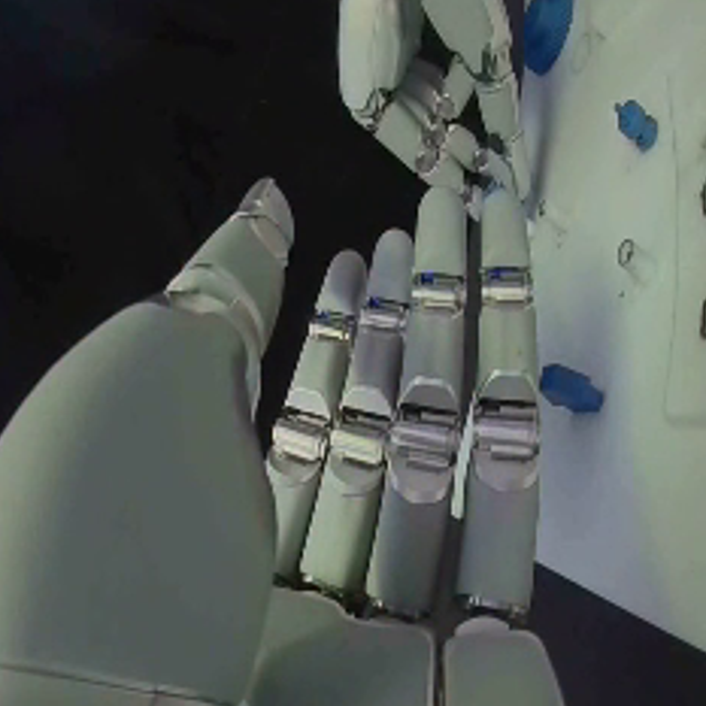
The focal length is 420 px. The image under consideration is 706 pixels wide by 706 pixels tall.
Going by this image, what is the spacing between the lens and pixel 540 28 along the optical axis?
0.270 metres

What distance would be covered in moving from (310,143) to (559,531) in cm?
54.0

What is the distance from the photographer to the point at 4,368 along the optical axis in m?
0.490

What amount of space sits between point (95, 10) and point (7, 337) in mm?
524

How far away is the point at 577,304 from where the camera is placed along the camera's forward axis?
0.206 m

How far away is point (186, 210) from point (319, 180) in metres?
0.201

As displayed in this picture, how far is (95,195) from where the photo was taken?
1.754 ft

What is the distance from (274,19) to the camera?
0.594 metres

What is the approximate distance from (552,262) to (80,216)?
627mm

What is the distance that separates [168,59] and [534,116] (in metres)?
0.572

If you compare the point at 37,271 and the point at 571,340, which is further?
the point at 37,271

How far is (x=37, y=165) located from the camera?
1.709ft

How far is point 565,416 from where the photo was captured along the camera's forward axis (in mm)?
192

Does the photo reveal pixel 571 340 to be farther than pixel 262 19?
No

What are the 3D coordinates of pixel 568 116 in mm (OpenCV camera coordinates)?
(150, -119, 247)

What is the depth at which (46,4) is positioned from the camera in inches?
21.43

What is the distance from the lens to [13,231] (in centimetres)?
50.7

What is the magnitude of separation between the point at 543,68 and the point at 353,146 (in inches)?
14.00

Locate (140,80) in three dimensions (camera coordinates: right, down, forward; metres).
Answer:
(-0.328, -0.370, 0.558)

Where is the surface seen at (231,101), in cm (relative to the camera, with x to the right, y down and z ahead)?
(-17.2, -31.6, 57.4)

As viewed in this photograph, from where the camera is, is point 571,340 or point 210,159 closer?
point 571,340
